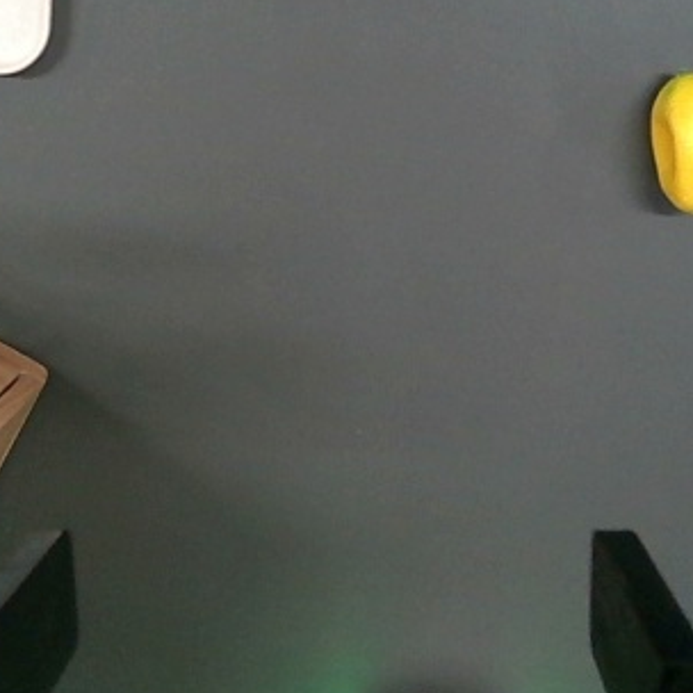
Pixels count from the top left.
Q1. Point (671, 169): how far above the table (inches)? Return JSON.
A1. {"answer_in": 1.5}

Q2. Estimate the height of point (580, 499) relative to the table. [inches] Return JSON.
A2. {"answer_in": 0.0}

